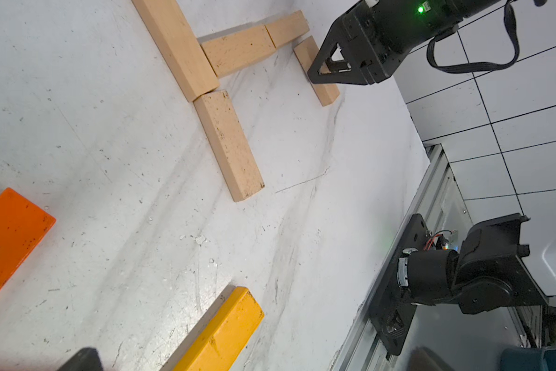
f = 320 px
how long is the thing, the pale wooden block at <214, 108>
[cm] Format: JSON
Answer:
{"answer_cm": 8.8}
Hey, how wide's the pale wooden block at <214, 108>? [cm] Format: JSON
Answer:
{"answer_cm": 3.2}
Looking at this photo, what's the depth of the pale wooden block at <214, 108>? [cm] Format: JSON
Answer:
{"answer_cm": 26.4}
